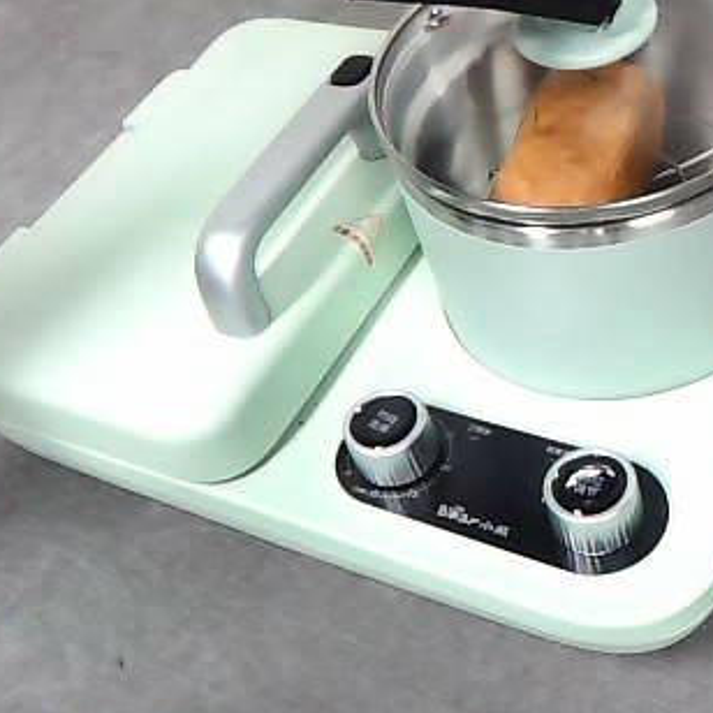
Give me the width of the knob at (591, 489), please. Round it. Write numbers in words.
three centimetres
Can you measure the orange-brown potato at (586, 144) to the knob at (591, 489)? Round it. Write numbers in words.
twelve centimetres
